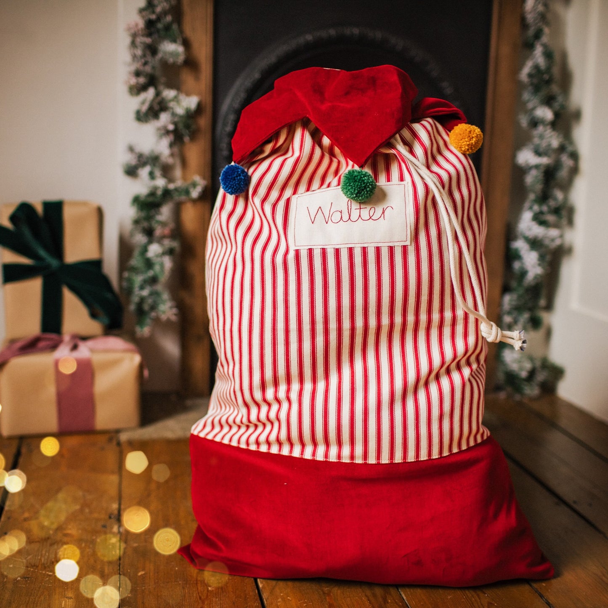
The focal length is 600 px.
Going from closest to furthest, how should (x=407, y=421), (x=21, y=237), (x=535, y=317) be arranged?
(x=407, y=421) → (x=21, y=237) → (x=535, y=317)

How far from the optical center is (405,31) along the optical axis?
4.92 ft

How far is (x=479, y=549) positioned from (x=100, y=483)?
711 mm

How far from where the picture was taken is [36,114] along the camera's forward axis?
1454 mm

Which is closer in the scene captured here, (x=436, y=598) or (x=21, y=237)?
(x=436, y=598)

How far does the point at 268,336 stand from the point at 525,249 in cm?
103

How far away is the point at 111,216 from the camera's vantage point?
1541 mm

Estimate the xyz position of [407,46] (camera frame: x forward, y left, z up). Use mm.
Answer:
(1486, -258, 642)

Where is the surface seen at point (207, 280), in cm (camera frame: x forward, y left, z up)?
(95, 15, 4)

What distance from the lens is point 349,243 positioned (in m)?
0.82

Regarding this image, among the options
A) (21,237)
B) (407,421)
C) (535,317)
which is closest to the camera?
(407,421)

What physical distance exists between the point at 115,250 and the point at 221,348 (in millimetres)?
767

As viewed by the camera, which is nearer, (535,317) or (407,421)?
(407,421)

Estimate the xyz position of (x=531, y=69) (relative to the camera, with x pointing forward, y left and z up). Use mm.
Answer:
(1553, -591, 611)

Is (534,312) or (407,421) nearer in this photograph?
(407,421)

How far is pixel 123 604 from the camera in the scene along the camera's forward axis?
814 mm

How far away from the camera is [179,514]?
1049 mm

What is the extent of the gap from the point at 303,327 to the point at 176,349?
86 centimetres

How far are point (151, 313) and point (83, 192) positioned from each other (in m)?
0.36

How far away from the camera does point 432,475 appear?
846 mm

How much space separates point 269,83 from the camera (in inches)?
57.4

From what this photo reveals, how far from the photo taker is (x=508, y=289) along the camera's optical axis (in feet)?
5.58

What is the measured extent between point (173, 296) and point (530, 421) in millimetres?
973
